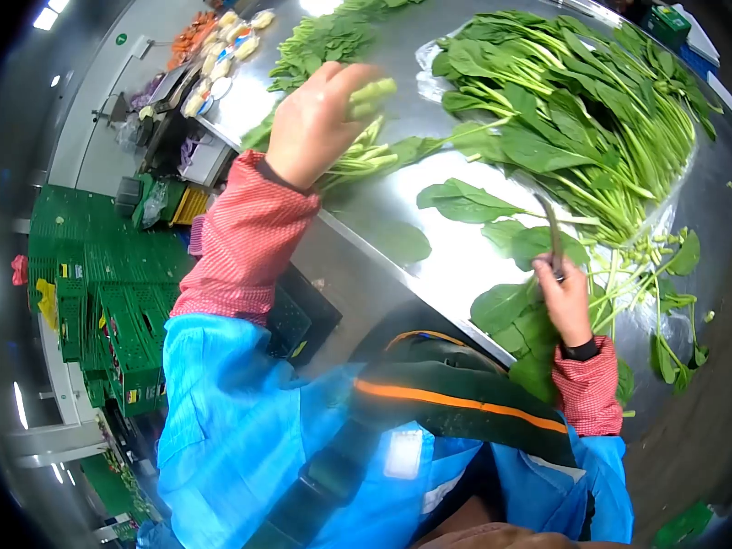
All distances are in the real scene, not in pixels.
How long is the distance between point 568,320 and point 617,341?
0.262m

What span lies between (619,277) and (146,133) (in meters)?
2.072

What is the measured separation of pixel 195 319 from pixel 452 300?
17.26 inches

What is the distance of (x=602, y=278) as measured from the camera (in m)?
0.395

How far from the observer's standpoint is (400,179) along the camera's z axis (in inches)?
27.37

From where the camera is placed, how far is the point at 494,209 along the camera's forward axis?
0.483 m

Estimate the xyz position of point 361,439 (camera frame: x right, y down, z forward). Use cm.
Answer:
(-0.5, 12.8, 19.3)

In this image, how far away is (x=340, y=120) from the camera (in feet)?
0.706

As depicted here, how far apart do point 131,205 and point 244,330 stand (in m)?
1.872

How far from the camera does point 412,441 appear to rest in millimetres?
181

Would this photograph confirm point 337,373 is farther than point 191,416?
Yes

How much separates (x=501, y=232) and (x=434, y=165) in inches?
14.00

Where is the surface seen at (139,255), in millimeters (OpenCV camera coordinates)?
(-1480, -119, 1385)

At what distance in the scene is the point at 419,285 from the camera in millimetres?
553

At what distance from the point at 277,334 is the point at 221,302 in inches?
55.82

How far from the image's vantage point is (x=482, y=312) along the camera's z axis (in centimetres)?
49.1

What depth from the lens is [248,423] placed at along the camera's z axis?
16.8 centimetres

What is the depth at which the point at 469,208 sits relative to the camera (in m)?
0.512

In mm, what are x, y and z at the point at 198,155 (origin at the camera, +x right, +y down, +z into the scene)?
(-1118, -772, 1488)
